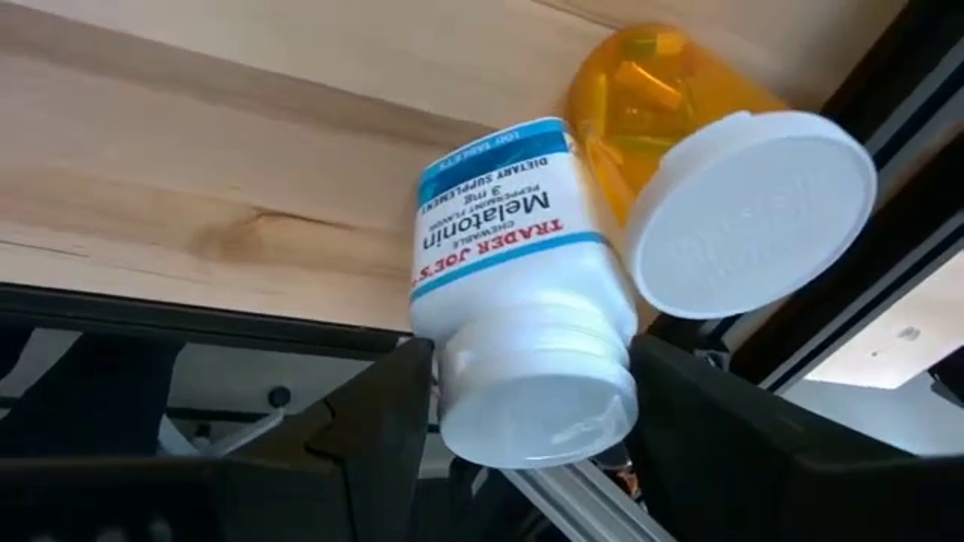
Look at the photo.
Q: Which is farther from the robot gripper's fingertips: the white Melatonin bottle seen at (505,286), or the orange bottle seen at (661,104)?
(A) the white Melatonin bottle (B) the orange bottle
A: B
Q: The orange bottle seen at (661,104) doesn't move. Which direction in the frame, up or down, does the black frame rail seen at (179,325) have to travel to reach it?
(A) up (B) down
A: A
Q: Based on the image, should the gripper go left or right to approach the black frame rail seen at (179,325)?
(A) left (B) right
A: A
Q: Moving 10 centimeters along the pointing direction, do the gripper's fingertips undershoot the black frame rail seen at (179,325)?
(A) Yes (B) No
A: B
